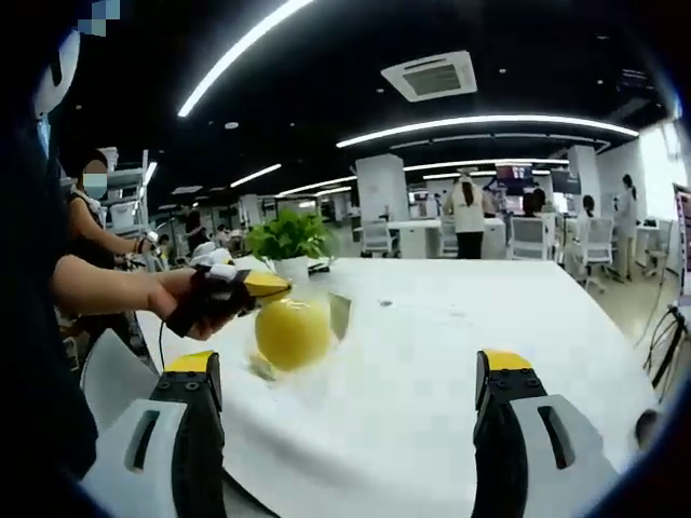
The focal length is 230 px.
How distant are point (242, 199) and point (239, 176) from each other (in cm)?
58.2

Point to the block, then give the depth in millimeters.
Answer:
(292,331), 206 millimeters

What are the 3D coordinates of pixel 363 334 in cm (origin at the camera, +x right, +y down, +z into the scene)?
(3.8, 18.6, 51.6)

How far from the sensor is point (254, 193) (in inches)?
206.79

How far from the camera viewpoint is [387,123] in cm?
355.2

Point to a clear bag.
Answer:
(337, 315)

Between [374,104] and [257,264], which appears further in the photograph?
[374,104]

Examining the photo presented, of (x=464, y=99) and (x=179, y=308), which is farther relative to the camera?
(x=464, y=99)

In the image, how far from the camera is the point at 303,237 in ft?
2.92

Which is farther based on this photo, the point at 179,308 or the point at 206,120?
the point at 206,120

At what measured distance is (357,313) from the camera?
2.066 ft

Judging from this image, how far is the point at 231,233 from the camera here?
16.656 feet

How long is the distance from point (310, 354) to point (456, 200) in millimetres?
2720

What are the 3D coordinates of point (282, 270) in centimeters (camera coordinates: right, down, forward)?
(-26.0, 6.0, 88.9)

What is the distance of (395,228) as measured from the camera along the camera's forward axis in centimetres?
334.4

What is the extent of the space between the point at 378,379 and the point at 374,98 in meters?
3.44

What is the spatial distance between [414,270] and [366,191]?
15.741ft

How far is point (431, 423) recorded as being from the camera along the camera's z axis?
9.18 inches

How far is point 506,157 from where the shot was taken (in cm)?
469.4
